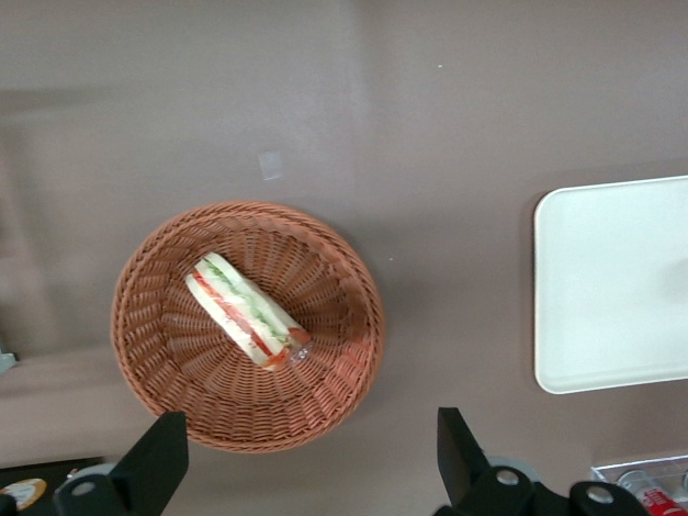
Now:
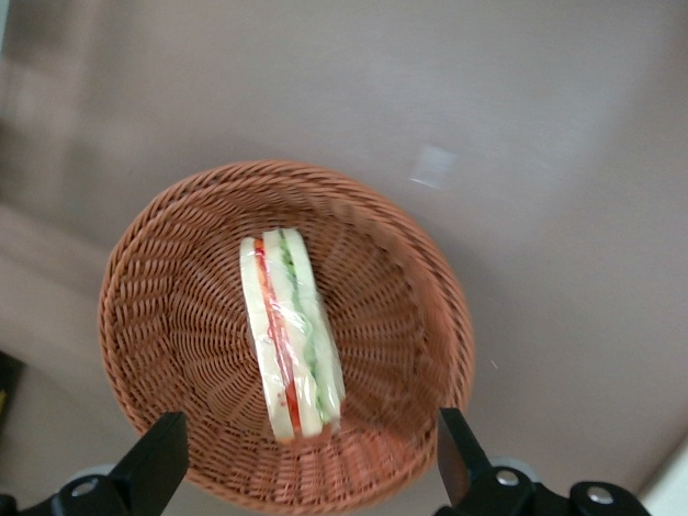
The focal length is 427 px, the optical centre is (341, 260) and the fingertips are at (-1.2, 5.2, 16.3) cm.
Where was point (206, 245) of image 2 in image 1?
[168, 298]
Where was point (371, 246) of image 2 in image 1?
[266, 234]
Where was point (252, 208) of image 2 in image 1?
[181, 256]
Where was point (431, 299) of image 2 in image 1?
[315, 241]
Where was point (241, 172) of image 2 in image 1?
[157, 238]
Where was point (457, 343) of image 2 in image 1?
[344, 257]
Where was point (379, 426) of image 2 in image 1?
[347, 343]
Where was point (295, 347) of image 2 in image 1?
[245, 313]
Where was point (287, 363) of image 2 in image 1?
[244, 324]
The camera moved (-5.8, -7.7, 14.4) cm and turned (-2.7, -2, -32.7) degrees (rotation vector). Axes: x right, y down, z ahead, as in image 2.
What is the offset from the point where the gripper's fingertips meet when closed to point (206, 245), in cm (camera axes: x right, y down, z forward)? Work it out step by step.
Same point in image 1: (168, 298)
Lens distortion: small
Without the rotation = (168, 298) rotated by (2.7, 2, 32.7) degrees = (196, 184)
Shift in y = 184 - 245 = -61 px
Pixels from centre = 184 - 260 = -76 px
Depth = (focal length · move down - pixels from centre · move ahead) / shift = (427 · (-7.7) - (-76) · 14.4) / (-61) = (-3287.9 - (-1094.4)) / (-61) = -2193.5 / (-61) = 36.0 cm
Right of the camera = (x - centre x) · depth / focal length = (206 - 341) · 36.0 / 427 = -11.4 cm
Down from the camera = (y - centre y) · depth / focal length = (245 - 260) · 36.0 / 427 = -1.3 cm
Offset = (right, down, depth) - fingertips = (-11.4, -1.3, 36.0) - (-1.2, 5.2, 16.3) = (-10.2, -6.5, 19.7) cm
Would closing now pinch that exact spot? no
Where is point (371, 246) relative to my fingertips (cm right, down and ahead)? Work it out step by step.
Same point in image 1: (266, 234)
Lens distortion: small
Without the rotation = (266, 234) rotated by (2.7, 2, 32.7) degrees = (312, 183)
Shift in y = 183 - 246 = -63 px
Pixels from centre = 183 - 260 = -77 px
Depth = (focal length · move down - pixels from centre · move ahead) / shift = (427 · (-7.7) - (-77) · 14.4) / (-63) = (-3287.9 - (-1108.8)) / (-63) = -2179.1 / (-63) = 34.6 cm
Right of the camera = (x - centre x) · depth / focal length = (371 - 341) · 34.6 / 427 = 2.4 cm
Down from the camera = (y - centre y) · depth / focal length = (246 - 260) · 34.6 / 427 = -1.1 cm
Offset = (right, down, depth) - fingertips = (2.4, -1.1, 34.6) - (-1.2, 5.2, 16.3) = (3.6, -6.3, 18.3) cm
Would closing now pinch that exact spot? no
